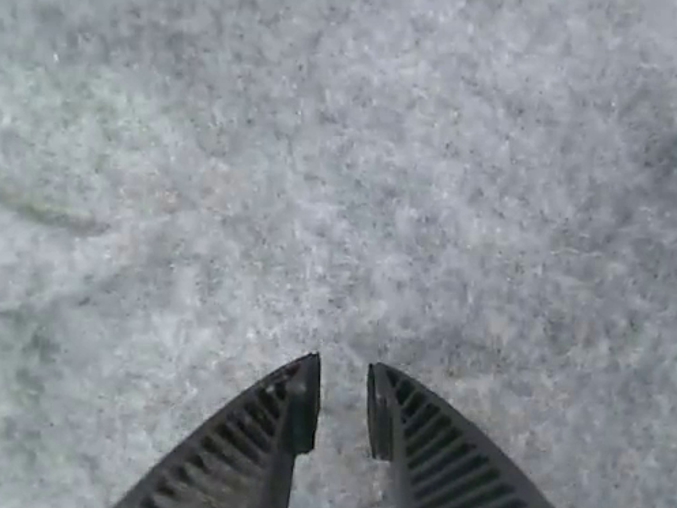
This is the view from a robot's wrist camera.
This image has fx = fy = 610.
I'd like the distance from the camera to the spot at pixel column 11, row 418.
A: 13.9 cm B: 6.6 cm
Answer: A: 13.9 cm
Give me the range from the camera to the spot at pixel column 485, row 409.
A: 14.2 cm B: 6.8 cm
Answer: A: 14.2 cm
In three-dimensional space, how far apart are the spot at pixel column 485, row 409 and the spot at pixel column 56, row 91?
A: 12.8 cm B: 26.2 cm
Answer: A: 12.8 cm
